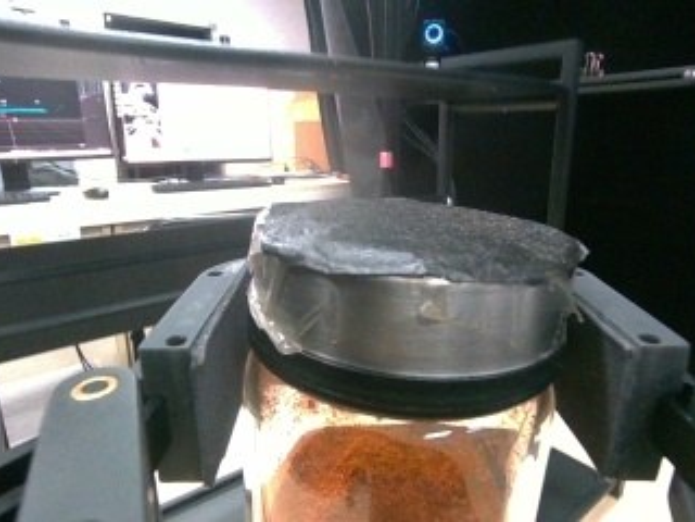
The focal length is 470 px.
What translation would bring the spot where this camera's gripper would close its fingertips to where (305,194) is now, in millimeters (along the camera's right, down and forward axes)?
(-177, -270, 1760)

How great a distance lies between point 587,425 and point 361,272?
0.166ft

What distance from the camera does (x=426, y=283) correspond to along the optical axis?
6.7 cm

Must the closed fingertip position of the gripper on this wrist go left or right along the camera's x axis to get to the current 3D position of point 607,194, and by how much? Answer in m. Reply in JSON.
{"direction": "right", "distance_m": 0.655}

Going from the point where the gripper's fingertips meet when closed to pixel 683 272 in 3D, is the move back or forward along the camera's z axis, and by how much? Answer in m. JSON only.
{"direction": "forward", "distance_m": 0.985}

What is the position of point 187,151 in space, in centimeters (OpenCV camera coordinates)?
(-63.3, -43.4, 186.7)

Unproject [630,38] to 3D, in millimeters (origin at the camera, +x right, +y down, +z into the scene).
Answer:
(653, -514, 1085)

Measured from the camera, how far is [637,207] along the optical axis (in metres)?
1.153

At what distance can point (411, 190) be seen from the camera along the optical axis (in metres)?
1.723

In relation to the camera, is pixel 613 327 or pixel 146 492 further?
pixel 613 327

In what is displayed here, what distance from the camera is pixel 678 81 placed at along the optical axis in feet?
3.239

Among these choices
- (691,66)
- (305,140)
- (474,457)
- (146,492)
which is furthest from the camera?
(305,140)

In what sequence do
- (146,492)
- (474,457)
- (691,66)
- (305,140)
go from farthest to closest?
1. (305,140)
2. (691,66)
3. (474,457)
4. (146,492)

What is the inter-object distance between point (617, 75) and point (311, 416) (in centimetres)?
127.4

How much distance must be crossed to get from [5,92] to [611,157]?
182.6 cm

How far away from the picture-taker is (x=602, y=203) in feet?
3.999

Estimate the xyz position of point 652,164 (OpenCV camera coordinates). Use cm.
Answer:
(71.6, -22.7, 110.5)

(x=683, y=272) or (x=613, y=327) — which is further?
(x=683, y=272)

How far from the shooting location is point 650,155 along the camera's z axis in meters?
1.104

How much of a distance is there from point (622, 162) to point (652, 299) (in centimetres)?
34.6

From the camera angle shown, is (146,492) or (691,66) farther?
(691,66)

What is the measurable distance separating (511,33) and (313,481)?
1.478 meters

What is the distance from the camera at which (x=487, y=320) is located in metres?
0.069

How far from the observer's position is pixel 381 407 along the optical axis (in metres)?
0.071

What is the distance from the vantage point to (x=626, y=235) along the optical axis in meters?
1.188

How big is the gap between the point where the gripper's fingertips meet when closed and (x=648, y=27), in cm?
126.7
